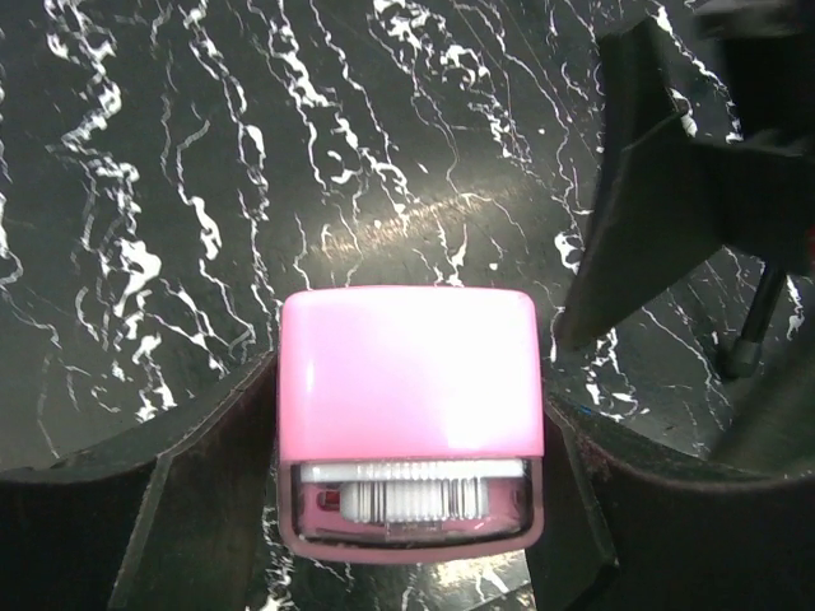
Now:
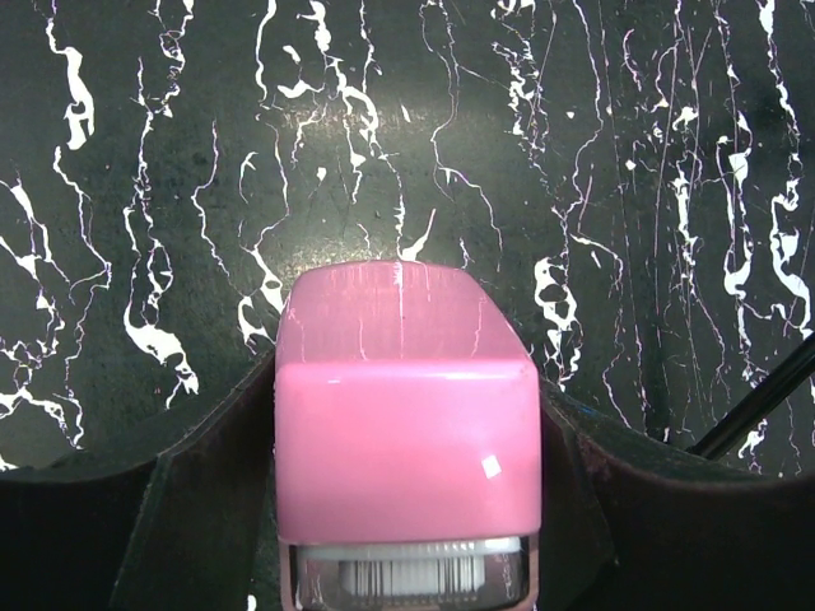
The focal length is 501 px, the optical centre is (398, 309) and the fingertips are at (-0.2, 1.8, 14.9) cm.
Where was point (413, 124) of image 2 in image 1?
[430, 173]
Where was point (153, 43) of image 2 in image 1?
[244, 178]
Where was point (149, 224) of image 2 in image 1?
[271, 291]
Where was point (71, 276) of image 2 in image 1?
[229, 341]
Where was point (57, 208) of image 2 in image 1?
[210, 298]
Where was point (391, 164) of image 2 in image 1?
[424, 203]
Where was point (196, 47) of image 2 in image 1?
[272, 172]
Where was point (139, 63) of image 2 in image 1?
[238, 192]
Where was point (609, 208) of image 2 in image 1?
[595, 183]
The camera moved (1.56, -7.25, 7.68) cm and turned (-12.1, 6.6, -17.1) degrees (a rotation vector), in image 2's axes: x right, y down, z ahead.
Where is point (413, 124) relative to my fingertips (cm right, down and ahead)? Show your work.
Same point in image 1: (430, 173)
Lens distortion: small
Without the rotation = (430, 173) rotated by (12.1, -6.6, 17.1) degrees = (431, 62)
Parallax in y = 62 − 124 = -62 px
Pixels from centre = 62 − 309 = -247 px
Depth = (focal length × move down − pixels from centre × move ahead) ÷ parallax = (501 × (-7.25) − (-247) × 7.68) ÷ (-62) = (-3632.25 − (-1896.96)) ÷ (-62) = -1735.29 ÷ (-62) = 28.0 cm
Right of the camera = (x − centre x) × depth ÷ focal length = (413 − 398) × 28.0 ÷ 501 = 0.8 cm
Down from the camera = (y − centre y) × depth ÷ focal length = (124 − 309) × 28.0 ÷ 501 = -10.3 cm
Offset = (right, down, depth) − fingertips = (0.8, -10.3, 28.0) − (-0.2, 1.8, 14.9) = (1.0, -12.1, 13.1) cm
Is that point where the fingertips would close? no
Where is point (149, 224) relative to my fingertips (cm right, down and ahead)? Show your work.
Same point in image 1: (271, 291)
Lens distortion: small
Without the rotation = (271, 291) rotated by (12.1, -6.6, 17.1) degrees = (230, 132)
Parallax in y = 132 − 224 = -92 px
Pixels from centre = 132 − 309 = -177 px
Depth = (focal length × move down − pixels from centre × move ahead) ÷ parallax = (501 × (-7.25) − (-177) × 7.68) ÷ (-92) = (-3632.25 − (-1359.36)) ÷ (-92) = -2272.89 ÷ (-92) = 24.7 cm
Right of the camera = (x − centre x) × depth ÷ focal length = (149 − 398) × 24.7 ÷ 501 = -12.3 cm
Down from the camera = (y − centre y) × depth ÷ focal length = (224 − 309) × 24.7 ÷ 501 = -4.2 cm
Offset = (right, down, depth) − fingertips = (-12.3, -4.2, 24.7) − (-0.2, 1.8, 14.9) = (-12.1, -6.0, 9.8) cm
Is that point where the fingertips would close? no
